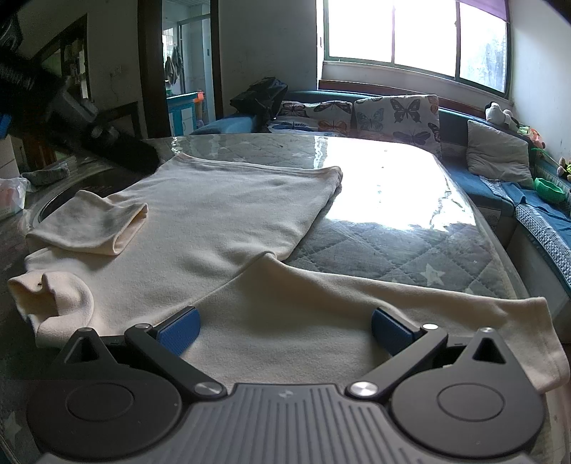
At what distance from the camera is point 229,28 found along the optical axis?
1518 mm

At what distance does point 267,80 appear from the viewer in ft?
5.246

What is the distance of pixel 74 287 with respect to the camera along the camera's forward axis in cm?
15.6

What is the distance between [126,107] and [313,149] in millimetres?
2439

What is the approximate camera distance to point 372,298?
0.537ft

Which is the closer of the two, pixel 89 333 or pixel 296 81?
pixel 89 333

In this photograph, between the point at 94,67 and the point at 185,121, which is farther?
the point at 185,121

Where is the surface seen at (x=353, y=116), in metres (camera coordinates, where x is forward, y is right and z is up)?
(1.621, 0.469, 0.902)

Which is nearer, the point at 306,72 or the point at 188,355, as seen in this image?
the point at 188,355

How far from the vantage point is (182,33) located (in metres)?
2.780

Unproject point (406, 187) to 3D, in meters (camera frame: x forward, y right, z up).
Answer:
(0.333, 0.167, 0.083)

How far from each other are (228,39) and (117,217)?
211.3cm

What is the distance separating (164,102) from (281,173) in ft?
8.480

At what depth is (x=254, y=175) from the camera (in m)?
0.348

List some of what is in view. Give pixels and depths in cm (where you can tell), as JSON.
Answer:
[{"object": "cream shirt", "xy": [221, 213], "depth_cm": 26.3}, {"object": "sofa", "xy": [506, 186], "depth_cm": 122.9}, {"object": "collar", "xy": [49, 303]}]

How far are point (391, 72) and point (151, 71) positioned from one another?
2266 mm

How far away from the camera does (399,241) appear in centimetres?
23.3

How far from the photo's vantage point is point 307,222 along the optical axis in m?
0.246
